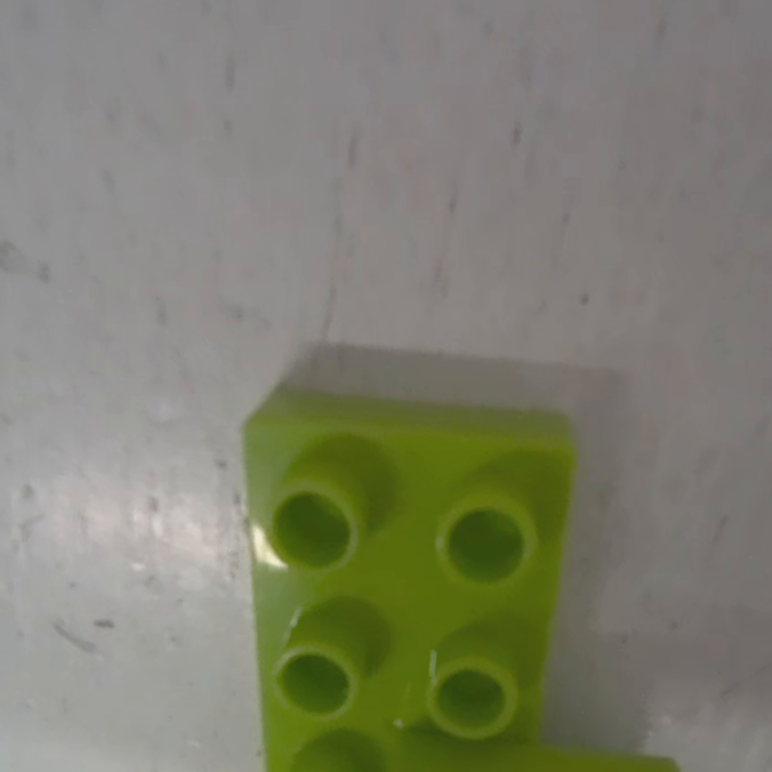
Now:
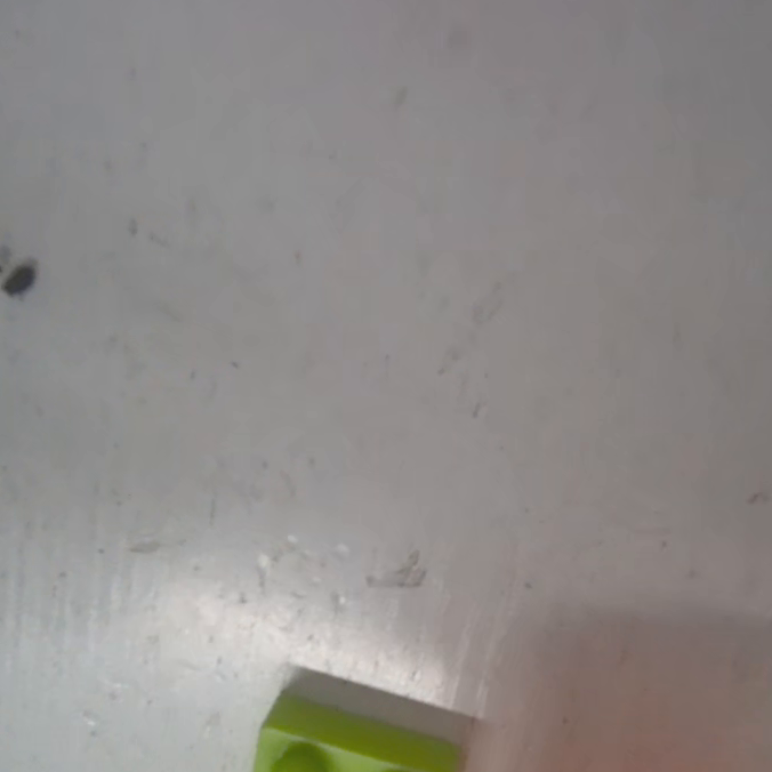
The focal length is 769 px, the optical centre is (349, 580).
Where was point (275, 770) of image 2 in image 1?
moved
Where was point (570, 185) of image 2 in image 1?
out of view
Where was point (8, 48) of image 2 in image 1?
out of view
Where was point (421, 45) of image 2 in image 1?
out of view
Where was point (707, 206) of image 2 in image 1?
out of view
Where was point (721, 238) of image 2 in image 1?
out of view
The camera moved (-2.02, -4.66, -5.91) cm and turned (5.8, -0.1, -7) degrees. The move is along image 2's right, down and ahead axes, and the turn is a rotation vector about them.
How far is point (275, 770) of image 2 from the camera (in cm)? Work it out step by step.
Match in image 1: it moved, so can't triangulate
Estimated depth ≈ 12.1 cm
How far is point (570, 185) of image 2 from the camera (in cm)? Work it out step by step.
Match in image 1: out of view, so can't triangulate
Estimated depth ≈ 9.8 cm
